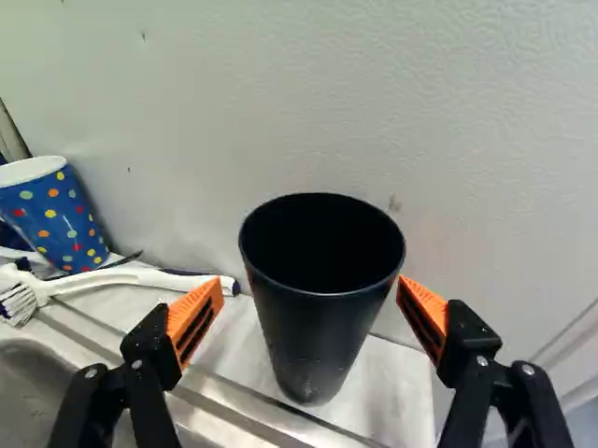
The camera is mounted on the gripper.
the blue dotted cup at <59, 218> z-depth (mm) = 259
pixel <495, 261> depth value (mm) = 161
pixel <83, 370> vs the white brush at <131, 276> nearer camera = pixel <83, 370>
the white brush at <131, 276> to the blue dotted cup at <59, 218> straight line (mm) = 105
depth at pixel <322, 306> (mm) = 92
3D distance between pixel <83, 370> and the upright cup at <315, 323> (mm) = 109
